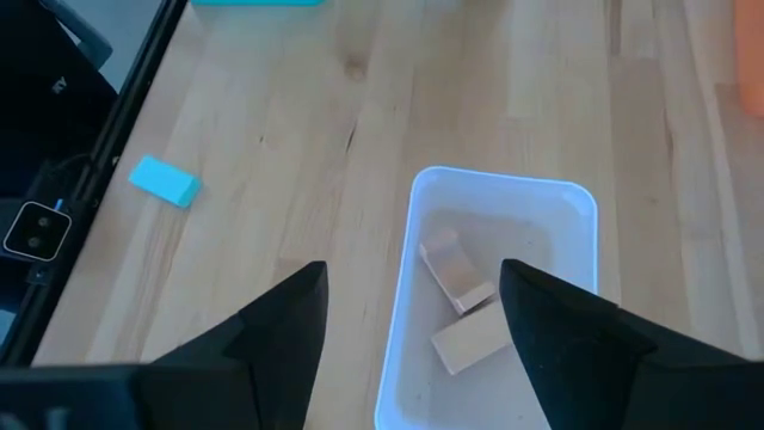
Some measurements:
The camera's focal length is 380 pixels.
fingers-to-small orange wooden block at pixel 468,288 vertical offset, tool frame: 10.4 cm down
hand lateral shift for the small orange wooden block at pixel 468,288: 5.4 cm to the right
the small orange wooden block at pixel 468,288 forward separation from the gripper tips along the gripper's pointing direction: 16.4 cm
